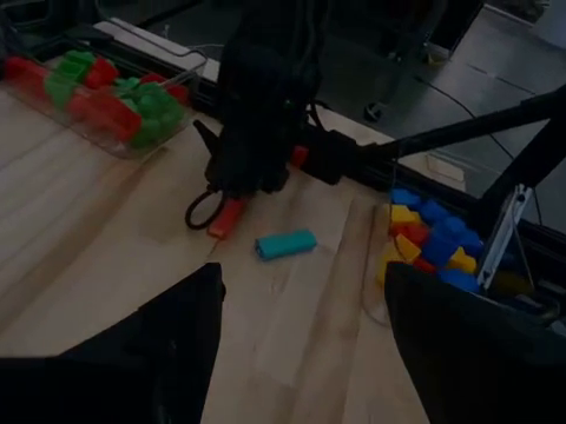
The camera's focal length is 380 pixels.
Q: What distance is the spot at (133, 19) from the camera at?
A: I'd say 268.5 cm.
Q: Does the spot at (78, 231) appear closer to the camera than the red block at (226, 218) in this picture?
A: yes
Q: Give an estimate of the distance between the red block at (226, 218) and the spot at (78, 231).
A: About 16.3 cm apart.
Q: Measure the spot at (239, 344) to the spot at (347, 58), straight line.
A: Estimated: 330.3 cm.
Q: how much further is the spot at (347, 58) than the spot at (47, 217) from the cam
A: Looks like 288.1 cm.
